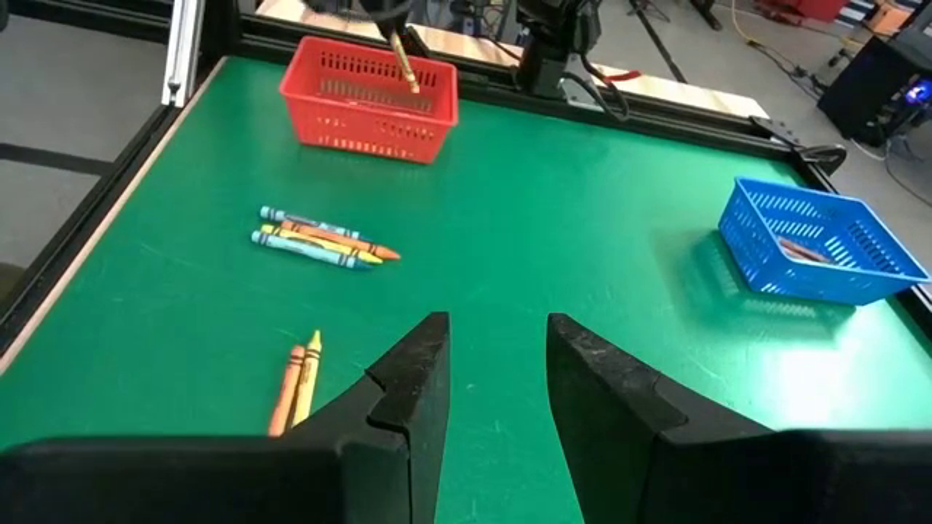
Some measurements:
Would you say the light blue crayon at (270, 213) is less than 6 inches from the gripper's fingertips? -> nope
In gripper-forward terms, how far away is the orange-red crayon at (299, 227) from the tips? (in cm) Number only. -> 25.0
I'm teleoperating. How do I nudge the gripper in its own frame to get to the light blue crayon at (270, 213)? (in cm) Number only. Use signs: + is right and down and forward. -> -15.9, 4.1, 25.8
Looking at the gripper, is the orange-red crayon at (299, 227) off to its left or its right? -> left
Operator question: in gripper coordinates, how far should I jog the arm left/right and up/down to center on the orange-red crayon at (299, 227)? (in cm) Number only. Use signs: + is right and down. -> -13.5, 5.0
